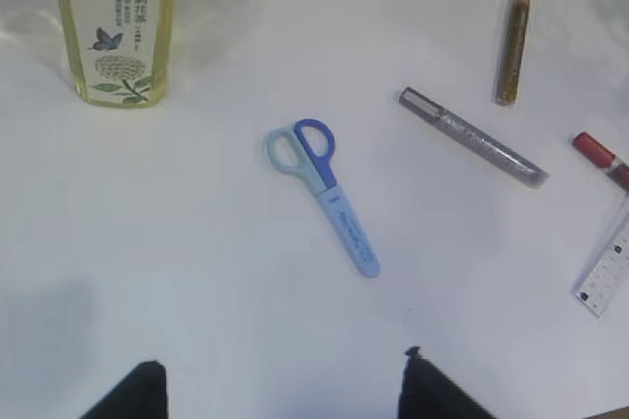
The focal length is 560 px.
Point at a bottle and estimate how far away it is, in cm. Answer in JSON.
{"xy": [117, 39], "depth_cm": 29.9}
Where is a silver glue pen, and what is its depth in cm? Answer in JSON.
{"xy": [440, 118], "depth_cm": 42.4}
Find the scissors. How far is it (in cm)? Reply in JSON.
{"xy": [312, 169], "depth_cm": 39.0}
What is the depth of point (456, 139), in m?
0.431
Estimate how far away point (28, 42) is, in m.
0.369
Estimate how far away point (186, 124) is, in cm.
38.2
